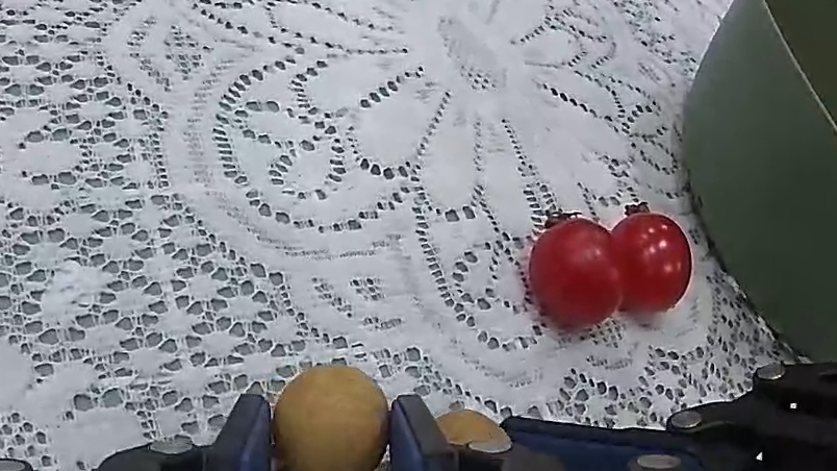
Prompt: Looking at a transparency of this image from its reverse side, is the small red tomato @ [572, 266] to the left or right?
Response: left

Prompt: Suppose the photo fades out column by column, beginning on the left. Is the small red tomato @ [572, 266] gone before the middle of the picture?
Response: no

